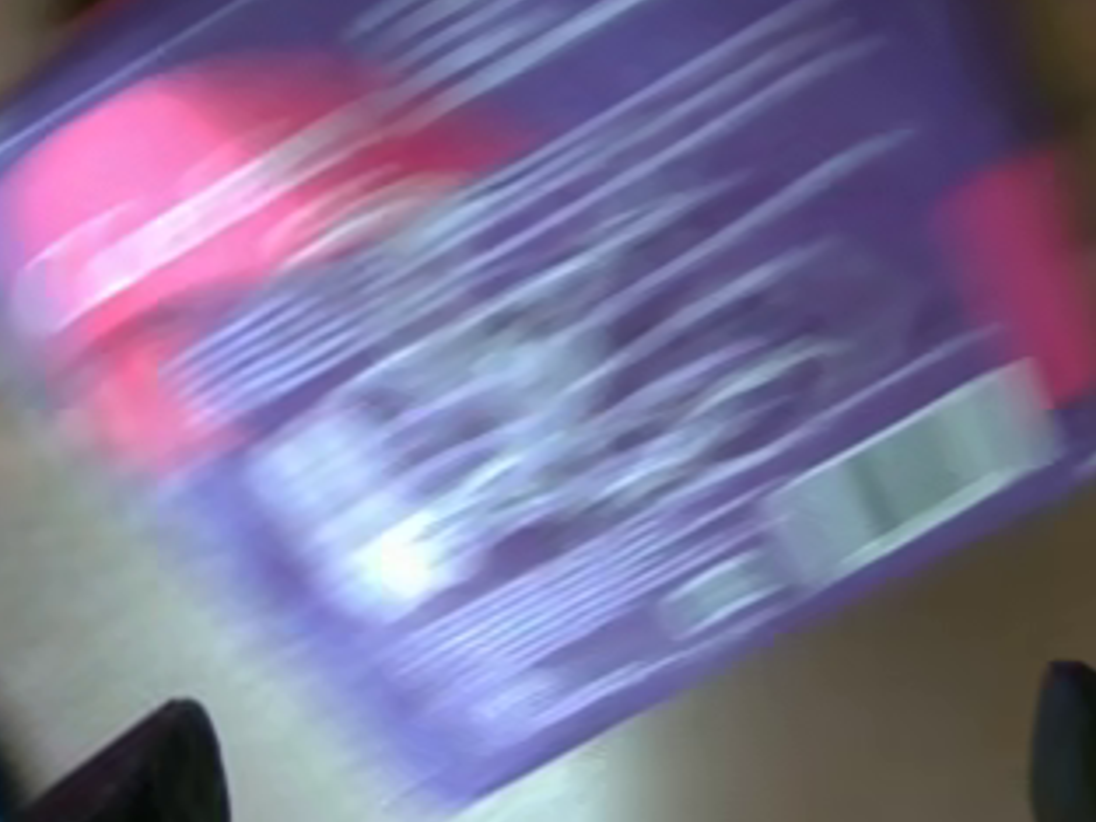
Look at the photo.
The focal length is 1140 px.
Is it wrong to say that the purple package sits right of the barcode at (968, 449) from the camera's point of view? yes
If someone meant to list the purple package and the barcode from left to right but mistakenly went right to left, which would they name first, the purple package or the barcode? the barcode
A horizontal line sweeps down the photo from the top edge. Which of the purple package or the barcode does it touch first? the purple package
